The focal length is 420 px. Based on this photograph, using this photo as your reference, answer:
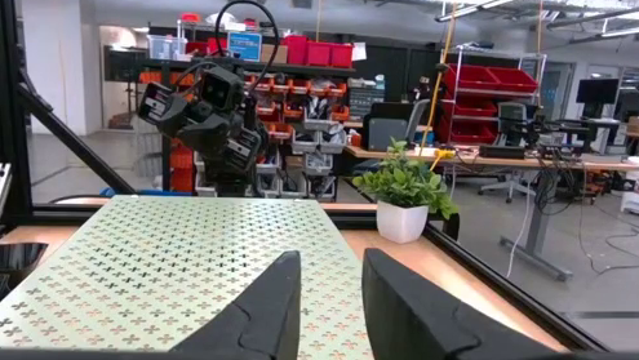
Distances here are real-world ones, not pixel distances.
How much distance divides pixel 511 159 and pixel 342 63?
1239 mm

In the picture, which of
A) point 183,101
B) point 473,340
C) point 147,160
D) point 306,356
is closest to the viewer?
point 473,340

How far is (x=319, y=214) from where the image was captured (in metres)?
0.427

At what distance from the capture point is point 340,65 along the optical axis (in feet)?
7.921

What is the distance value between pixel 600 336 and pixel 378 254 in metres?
2.593

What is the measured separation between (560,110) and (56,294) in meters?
5.932

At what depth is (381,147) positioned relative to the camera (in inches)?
99.11

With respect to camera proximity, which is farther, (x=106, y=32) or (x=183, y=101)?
(x=106, y=32)

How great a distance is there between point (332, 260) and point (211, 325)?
25.6 cm

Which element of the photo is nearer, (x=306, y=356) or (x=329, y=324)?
(x=306, y=356)

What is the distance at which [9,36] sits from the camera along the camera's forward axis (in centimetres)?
63.6

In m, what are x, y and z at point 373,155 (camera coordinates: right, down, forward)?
(0.305, -0.138, 2.440)

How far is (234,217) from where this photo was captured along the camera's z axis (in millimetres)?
395

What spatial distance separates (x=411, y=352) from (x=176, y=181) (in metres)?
2.781

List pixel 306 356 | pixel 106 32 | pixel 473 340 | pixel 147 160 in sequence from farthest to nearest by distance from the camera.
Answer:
pixel 106 32, pixel 147 160, pixel 306 356, pixel 473 340

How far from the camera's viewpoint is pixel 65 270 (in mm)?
258

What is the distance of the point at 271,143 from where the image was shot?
97.26 inches

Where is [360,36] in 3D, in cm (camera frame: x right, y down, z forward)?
(45.1, -160.1, 478.4)

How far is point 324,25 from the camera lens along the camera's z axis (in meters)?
4.757

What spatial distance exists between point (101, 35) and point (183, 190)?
2956 mm

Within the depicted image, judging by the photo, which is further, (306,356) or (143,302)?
(143,302)

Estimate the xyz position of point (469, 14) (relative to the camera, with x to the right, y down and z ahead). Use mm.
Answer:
(1727, -1916, 5048)

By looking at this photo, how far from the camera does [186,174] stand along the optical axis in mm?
2676
